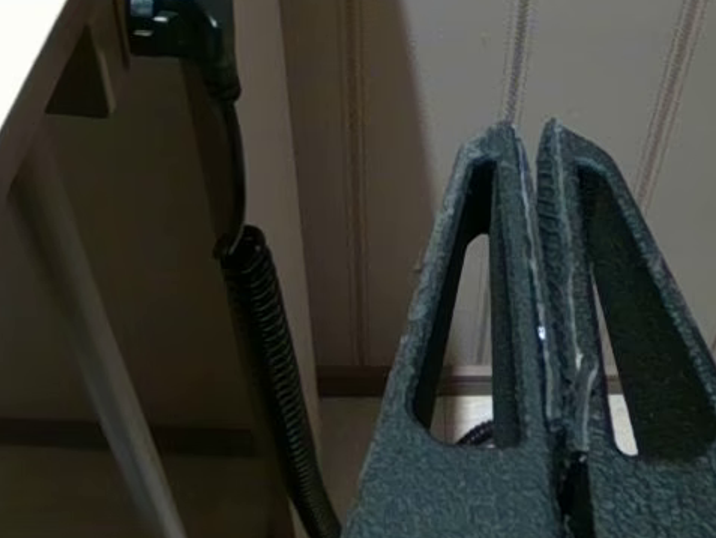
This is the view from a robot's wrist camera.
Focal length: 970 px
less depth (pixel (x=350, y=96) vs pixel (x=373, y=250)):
pixel (x=350, y=96)
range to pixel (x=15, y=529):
108.0 centimetres
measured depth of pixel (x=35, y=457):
112.6 centimetres
